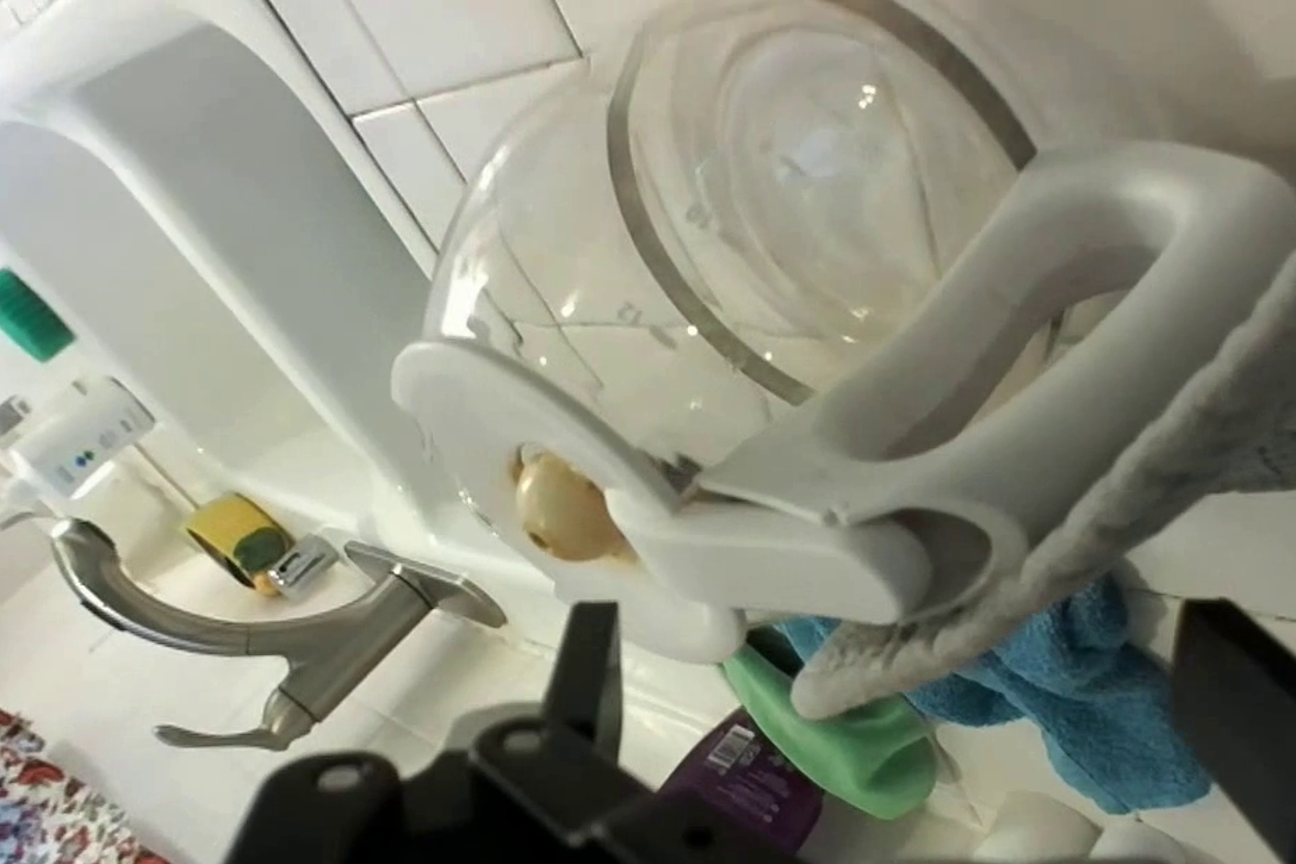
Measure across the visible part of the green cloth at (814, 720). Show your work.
Physical size ≈ 12.9 cm
Opposite edges: (719, 673), (935, 781)
Size in pixels = √((935 - 719)² + (781 - 673)²) = 241 px
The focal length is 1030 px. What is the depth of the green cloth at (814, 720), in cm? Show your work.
Depth = focal length × physical size / size in pixels = 1030 × 12.9 / 241 = 55.1 cm
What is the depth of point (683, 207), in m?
0.342
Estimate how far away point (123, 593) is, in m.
0.798
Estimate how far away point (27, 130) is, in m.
0.818
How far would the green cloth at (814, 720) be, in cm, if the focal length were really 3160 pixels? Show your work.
Depth = focal length × physical size / size in pixels = 3160 × 12.9 / 241 = 169.1 cm
